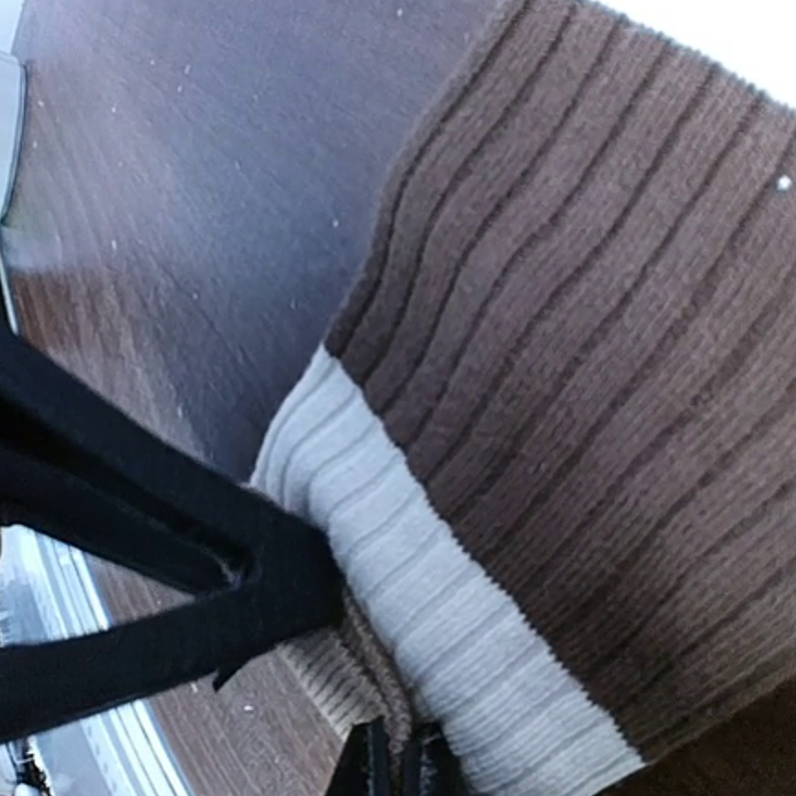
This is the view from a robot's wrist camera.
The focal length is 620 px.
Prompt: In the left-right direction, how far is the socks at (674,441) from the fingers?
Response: Right 2.8 centimeters.

